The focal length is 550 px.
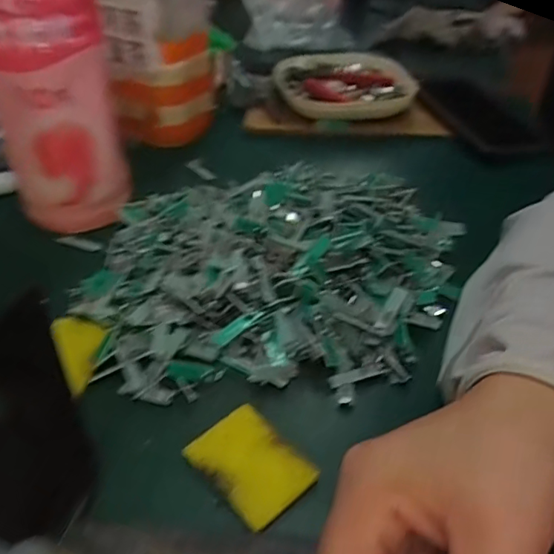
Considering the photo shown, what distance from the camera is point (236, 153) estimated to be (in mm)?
536

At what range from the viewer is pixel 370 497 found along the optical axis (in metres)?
0.177

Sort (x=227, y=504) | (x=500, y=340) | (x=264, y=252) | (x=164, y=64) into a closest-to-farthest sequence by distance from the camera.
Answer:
(x=500, y=340), (x=227, y=504), (x=264, y=252), (x=164, y=64)

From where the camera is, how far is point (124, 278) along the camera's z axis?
35.7cm

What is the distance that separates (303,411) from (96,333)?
131mm

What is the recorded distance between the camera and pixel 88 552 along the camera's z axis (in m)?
0.229

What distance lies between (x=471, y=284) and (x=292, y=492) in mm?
184

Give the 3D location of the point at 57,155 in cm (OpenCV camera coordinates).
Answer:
(-14.9, -8.2, 37.2)

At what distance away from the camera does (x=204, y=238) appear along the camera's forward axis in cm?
35.4

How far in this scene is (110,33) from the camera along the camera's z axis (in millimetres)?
468

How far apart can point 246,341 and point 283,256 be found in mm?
56

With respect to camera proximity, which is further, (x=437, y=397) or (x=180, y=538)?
(x=437, y=397)

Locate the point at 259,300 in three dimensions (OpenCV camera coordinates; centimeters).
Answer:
(-1.0, 1.4, 32.3)

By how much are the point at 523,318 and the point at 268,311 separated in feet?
0.459

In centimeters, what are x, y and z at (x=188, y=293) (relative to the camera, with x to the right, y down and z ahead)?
(-5.2, 1.0, 32.5)

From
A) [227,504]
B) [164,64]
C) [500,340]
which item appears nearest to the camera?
[500,340]

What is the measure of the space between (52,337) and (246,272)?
0.400 feet

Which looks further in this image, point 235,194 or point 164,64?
point 164,64

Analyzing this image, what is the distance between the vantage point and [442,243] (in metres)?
0.399

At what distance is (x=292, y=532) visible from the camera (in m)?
0.243

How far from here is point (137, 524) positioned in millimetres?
243

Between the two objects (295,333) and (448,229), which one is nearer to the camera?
(295,333)

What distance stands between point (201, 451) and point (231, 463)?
0.017 metres
